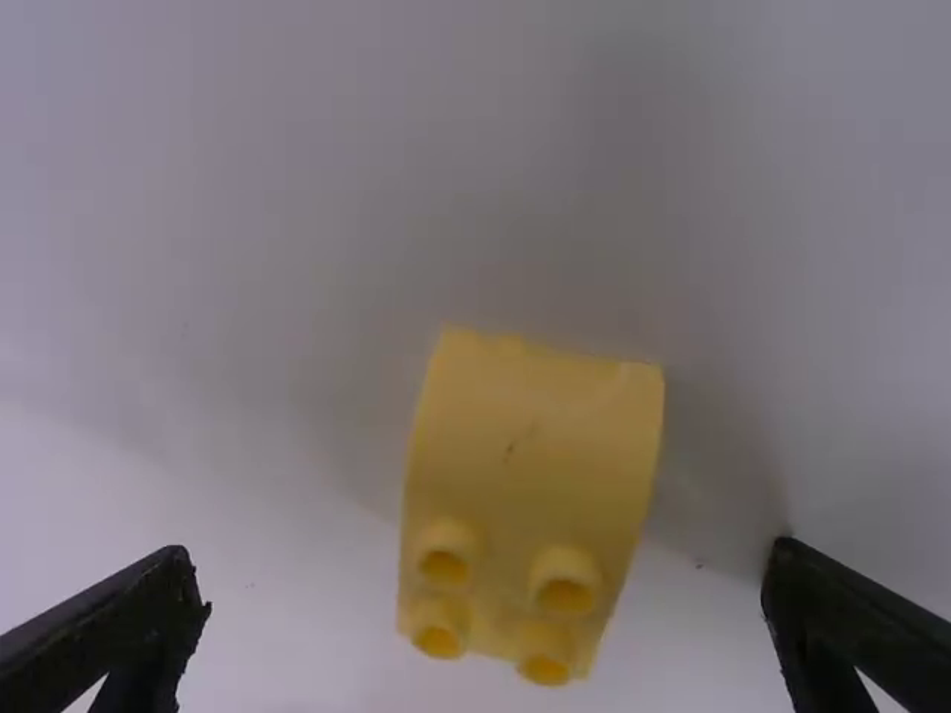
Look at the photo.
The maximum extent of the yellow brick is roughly 49 millimetres.
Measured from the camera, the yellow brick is 75 millimetres away.
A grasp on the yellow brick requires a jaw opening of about 32 millimetres.
